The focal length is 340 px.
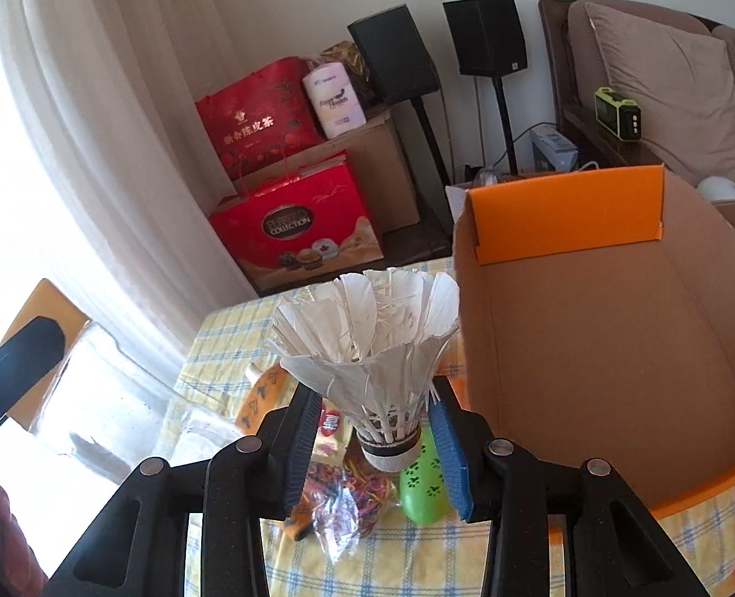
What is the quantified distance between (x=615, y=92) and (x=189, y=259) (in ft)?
3.042

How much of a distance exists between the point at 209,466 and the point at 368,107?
863 millimetres

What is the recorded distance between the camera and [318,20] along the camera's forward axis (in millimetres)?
699

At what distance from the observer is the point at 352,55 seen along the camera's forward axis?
667 millimetres

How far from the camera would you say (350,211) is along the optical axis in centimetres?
64.8

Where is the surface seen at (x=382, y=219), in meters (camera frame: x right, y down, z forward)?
(0.034, -0.183, 0.762)

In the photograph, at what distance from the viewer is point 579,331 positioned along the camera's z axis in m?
0.249

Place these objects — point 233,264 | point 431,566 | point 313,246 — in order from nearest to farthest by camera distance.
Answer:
point 431,566, point 233,264, point 313,246

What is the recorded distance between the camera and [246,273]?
75.8 centimetres

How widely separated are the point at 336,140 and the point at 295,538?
663 millimetres

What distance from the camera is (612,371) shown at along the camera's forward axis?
213 mm

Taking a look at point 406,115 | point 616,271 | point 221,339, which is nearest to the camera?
point 616,271

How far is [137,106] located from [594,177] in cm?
64.0

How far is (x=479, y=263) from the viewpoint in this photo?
0.347m

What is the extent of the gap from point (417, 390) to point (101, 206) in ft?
1.552

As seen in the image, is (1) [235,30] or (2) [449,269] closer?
(2) [449,269]

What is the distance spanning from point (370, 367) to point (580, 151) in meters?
0.888

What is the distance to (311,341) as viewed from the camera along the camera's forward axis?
0.111 meters

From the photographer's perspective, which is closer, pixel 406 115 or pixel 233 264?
pixel 233 264

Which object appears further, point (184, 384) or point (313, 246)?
point (313, 246)

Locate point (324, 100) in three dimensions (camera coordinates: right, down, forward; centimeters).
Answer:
(-9.3, -41.7, 61.5)

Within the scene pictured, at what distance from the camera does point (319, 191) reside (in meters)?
0.615

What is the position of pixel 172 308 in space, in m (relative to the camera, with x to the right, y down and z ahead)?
(-0.300, 0.016, 0.456)
